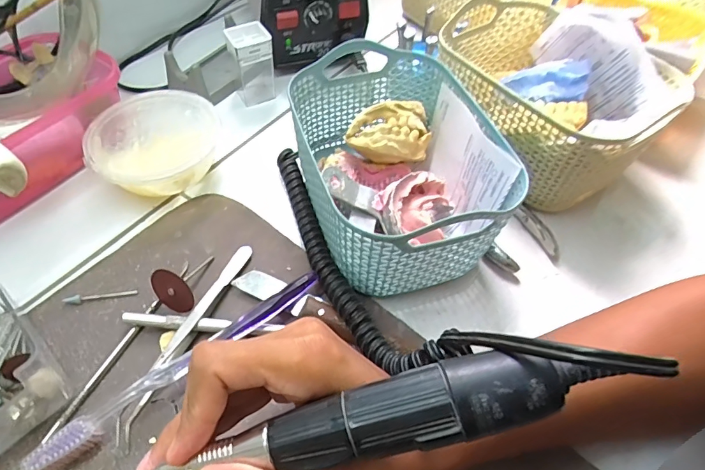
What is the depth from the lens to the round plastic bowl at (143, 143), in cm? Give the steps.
Opposite edges: (82, 143), (216, 143)
Actual span across the view ≈ 10.9 cm
Span in the image = 216 − 82 = 134 px
Focal length ≈ 440 px
Distance from the camera = focal length × actual span / span in the image = 440 × 10.9 / 134 = 35.8 cm
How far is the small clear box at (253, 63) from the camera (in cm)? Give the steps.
Opposite edges: (244, 23), (265, 102)
Actual span across the view ≈ 7.7 cm
Span in the image = √((265 − 244)² + (102 − 23)²) = 82 px
Distance from the camera = focal length × actual span / span in the image = 440 × 7.7 / 82 = 41.3 cm
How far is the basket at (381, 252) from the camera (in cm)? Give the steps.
Opposite edges: (323, 55), (467, 273)
Actual span across the view ≈ 18.6 cm
Span in the image = √((467 − 323)² + (273 − 55)²) = 261 px
Distance from the camera = focal length × actual span / span in the image = 440 × 18.6 / 261 = 31.4 cm
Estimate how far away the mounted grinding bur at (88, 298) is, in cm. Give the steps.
Opposite edges: (62, 300), (137, 294)
Actual span across the view ≈ 5.2 cm
Span in the image = √((137 − 62)² + (300 − 294)²) = 75 px
Distance from the camera = focal length × actual span / span in the image = 440 × 5.2 / 75 = 30.5 cm
